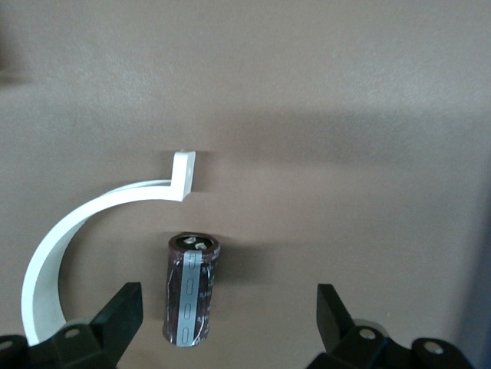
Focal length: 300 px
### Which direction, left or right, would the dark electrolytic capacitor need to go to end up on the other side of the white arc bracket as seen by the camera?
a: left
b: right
a: left

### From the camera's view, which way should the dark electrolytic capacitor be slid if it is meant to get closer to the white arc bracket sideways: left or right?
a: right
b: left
b: left

